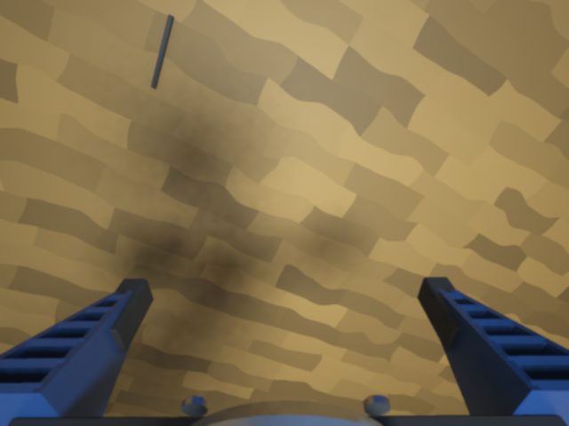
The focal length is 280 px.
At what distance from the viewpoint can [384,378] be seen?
0.299 meters

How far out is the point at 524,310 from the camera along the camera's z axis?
28.4 centimetres

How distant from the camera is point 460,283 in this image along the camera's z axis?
0.855ft

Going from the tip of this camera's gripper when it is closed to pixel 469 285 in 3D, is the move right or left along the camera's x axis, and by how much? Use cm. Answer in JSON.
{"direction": "right", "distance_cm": 17.4}

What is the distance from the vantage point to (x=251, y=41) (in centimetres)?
16.8

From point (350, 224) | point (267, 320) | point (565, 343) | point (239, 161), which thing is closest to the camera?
point (239, 161)

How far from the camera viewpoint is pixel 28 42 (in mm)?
156

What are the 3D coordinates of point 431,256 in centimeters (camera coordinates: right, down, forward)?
(12.9, 3.8, 24.4)

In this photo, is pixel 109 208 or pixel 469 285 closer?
pixel 109 208

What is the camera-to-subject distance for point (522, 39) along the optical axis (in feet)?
0.608

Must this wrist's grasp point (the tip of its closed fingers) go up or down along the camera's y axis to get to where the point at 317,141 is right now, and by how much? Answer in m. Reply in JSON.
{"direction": "up", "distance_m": 0.079}

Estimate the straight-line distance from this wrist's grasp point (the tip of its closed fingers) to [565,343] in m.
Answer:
0.394

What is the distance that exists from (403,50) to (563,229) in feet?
0.728

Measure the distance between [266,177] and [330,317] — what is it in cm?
14.6

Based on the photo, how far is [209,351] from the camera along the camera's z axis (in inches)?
10.10

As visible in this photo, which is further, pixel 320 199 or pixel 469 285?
pixel 469 285

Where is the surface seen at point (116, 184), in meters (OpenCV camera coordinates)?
(-0.115, -0.020, 0.190)

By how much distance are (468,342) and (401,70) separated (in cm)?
16.9

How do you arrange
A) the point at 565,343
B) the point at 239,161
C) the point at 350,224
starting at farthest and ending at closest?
the point at 565,343, the point at 350,224, the point at 239,161

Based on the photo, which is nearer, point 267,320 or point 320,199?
point 320,199

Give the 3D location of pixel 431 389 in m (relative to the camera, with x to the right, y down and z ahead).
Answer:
(0.166, 0.199, 0.315)

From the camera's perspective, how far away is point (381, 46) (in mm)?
177

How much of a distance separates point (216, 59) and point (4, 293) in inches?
9.17

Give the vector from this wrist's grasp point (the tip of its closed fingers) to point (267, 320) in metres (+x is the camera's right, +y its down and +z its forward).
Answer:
(-0.016, 0.068, 0.145)

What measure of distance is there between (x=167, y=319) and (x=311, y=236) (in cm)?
14.2

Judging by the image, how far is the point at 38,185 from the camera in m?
0.185

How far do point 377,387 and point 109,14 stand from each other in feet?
1.274
